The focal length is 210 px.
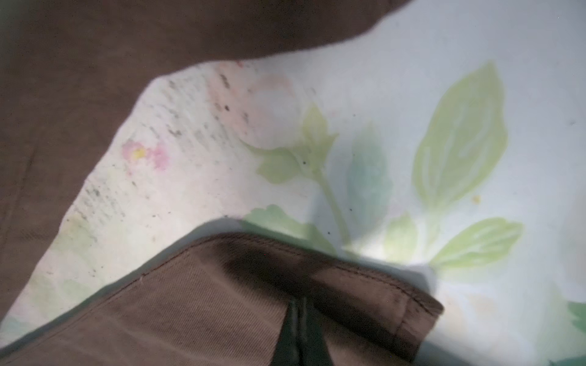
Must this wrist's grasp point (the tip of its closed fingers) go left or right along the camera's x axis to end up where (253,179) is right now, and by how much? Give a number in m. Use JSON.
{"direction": "left", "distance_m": 0.020}

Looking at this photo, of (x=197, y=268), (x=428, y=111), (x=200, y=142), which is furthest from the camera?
(x=197, y=268)

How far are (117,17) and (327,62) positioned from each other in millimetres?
89

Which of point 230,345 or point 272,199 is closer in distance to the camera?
point 272,199

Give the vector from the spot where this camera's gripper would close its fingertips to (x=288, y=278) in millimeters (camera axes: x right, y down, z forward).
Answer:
(-3, -3, 22)

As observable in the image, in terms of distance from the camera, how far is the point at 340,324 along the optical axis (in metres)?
0.117

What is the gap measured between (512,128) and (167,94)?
0.480ft

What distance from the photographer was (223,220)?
0.375 ft

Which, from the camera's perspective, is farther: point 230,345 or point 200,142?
point 230,345

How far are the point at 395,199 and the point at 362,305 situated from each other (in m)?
0.059

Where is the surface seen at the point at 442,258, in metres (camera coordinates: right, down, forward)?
(0.071, 0.032, 0.100)

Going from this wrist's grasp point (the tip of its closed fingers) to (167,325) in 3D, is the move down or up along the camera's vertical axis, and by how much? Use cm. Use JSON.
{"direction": "down", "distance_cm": 3.9}

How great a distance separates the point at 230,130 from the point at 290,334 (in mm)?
83

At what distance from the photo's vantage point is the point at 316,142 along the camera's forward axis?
9.3 cm

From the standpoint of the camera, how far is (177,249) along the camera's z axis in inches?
5.01

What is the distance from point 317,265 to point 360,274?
0.022 metres

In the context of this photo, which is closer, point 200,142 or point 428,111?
point 428,111

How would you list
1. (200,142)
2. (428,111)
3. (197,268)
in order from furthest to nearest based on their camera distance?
(197,268) > (200,142) > (428,111)

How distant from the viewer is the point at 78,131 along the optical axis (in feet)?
0.359

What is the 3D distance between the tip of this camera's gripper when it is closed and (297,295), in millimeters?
26

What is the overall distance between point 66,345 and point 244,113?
24.7cm

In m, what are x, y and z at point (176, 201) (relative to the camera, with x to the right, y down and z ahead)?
(-0.067, 0.007, 0.116)

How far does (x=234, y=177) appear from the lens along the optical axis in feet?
0.344

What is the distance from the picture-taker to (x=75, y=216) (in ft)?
0.439

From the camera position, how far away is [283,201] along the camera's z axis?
0.105m

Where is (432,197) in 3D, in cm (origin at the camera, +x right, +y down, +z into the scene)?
(6.1, 0.4, 9.2)

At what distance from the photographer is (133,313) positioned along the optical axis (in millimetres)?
148
